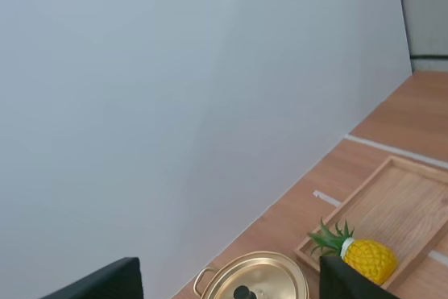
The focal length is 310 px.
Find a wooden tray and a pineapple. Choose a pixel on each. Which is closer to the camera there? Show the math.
Wooden tray: pixel (405, 207), depth ≈ 51.4 cm
Pineapple: pixel (373, 259), depth ≈ 41.4 cm
Comparison: 41.4 < 51.4
Closer to the camera: pineapple
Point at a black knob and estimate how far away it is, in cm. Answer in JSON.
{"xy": [246, 298], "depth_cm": 41.9}
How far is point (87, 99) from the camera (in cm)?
41.0
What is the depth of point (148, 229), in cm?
53.3
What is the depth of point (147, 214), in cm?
52.1
